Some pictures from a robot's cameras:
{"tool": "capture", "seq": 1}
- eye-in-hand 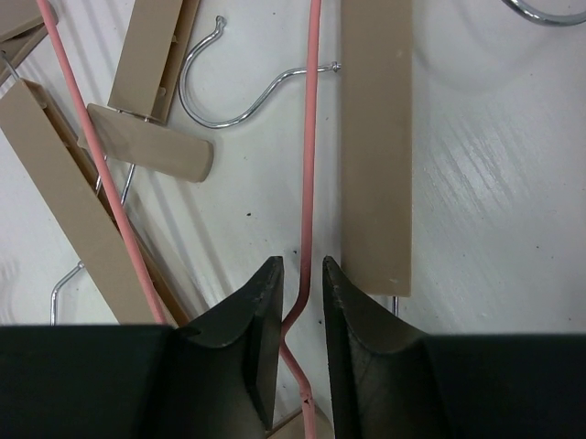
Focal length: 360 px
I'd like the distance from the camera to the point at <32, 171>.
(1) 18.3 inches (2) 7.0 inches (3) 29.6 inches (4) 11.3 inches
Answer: (2)
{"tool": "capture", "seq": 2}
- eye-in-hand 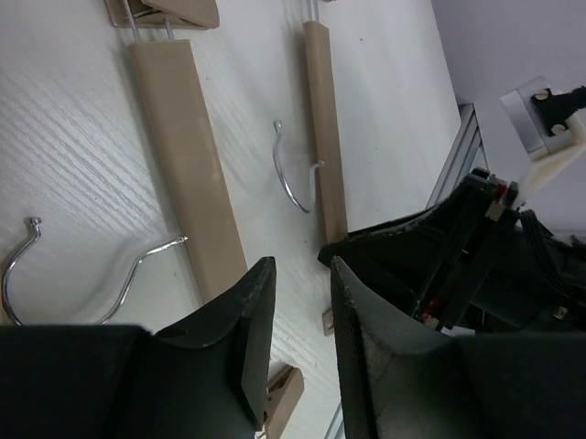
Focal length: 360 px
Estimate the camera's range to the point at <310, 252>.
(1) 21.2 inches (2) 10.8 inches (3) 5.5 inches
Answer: (2)
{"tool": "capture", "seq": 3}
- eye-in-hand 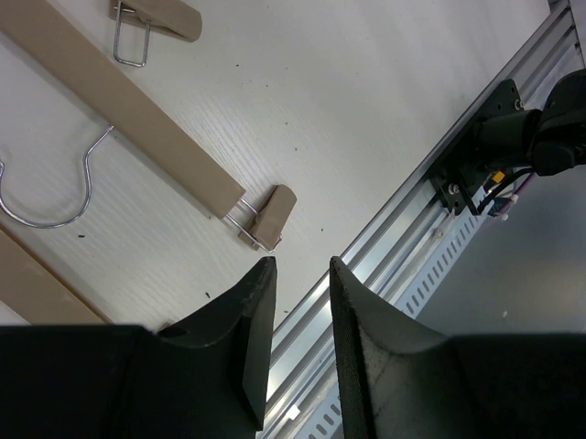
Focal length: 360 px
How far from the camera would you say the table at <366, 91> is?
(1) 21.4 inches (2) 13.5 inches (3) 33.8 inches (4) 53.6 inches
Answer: (2)
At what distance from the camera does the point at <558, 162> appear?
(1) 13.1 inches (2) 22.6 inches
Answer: (1)
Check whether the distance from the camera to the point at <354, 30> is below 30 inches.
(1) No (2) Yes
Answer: (2)
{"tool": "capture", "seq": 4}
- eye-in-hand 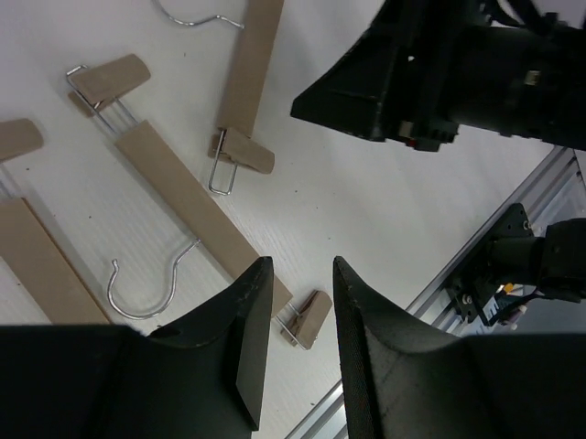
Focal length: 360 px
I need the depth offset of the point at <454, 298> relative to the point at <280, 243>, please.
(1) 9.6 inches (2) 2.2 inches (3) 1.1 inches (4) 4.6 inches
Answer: (4)
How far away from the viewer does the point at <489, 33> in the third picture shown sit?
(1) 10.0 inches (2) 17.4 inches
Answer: (2)
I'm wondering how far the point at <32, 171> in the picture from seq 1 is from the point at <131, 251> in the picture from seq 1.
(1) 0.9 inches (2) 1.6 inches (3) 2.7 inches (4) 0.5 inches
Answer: (3)
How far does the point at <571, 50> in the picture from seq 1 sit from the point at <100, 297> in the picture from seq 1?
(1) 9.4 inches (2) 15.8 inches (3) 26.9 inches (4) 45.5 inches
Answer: (1)
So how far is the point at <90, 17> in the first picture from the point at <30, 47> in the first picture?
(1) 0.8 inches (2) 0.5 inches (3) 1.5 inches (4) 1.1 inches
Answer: (3)
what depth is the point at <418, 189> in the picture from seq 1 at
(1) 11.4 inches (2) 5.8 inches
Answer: (2)
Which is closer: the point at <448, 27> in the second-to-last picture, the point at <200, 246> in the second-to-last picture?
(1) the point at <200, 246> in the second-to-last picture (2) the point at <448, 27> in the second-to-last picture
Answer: (1)
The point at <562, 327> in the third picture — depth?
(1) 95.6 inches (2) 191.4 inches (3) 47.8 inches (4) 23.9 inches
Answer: (4)
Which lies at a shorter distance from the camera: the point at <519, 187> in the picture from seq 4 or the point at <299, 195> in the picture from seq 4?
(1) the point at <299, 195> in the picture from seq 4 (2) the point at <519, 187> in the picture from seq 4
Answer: (1)
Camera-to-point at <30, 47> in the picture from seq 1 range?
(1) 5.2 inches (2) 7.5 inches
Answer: (2)
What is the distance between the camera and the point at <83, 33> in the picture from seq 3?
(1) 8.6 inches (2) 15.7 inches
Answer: (1)
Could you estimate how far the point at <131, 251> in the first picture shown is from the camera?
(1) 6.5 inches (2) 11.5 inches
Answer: (1)
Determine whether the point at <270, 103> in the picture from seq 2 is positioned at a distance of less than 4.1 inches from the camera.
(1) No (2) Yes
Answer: (1)
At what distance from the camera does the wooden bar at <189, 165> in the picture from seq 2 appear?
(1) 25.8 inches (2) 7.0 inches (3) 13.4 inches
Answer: (2)
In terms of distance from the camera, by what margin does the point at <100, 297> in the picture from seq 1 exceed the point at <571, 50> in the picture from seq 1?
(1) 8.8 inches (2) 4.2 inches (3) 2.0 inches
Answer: (3)
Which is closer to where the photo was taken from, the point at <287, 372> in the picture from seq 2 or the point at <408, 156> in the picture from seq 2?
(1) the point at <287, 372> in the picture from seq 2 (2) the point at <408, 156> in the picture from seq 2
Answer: (1)
